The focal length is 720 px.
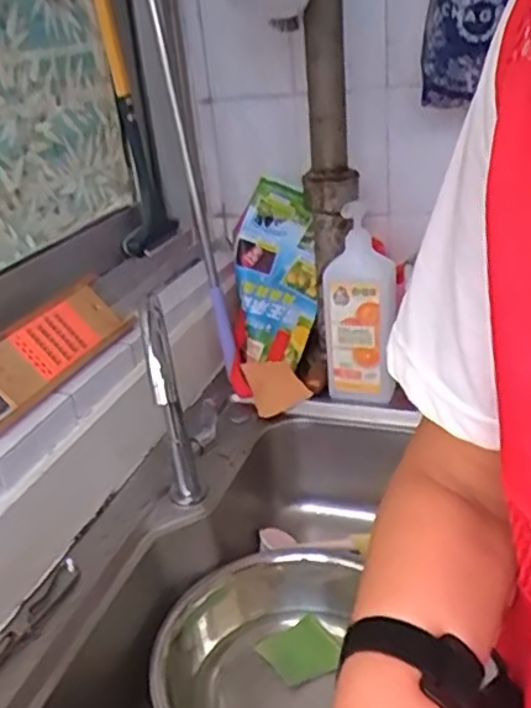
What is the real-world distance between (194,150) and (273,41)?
9.02 inches

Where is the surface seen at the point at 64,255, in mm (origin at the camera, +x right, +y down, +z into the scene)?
(-299, -147, 1071)

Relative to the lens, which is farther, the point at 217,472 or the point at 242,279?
the point at 242,279

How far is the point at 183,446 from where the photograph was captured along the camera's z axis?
91.8 cm

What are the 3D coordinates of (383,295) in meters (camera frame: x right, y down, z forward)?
(0.166, -0.082, 1.037)

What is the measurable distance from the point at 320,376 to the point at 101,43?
0.629 metres

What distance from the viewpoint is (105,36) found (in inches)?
45.39

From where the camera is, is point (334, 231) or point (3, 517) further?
point (334, 231)

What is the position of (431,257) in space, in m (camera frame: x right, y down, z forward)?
(0.083, -0.048, 0.368)

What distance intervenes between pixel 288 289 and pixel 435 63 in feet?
1.353

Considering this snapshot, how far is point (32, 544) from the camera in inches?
31.72

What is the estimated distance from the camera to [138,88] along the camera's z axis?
1215 mm

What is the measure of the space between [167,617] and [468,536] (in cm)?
59.2

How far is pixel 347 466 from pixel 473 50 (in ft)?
2.024

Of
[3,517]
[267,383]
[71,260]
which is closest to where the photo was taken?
[3,517]

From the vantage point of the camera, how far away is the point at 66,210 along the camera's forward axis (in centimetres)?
108.3

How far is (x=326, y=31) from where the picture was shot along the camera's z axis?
3.332 ft

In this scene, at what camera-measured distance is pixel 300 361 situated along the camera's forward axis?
122.6 cm

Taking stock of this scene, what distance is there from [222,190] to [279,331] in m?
0.317

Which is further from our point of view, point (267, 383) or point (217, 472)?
point (267, 383)

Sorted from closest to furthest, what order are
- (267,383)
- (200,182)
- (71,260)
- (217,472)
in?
(217,472), (71,260), (267,383), (200,182)

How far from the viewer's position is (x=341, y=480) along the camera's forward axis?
114.7cm

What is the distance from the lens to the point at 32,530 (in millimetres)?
805
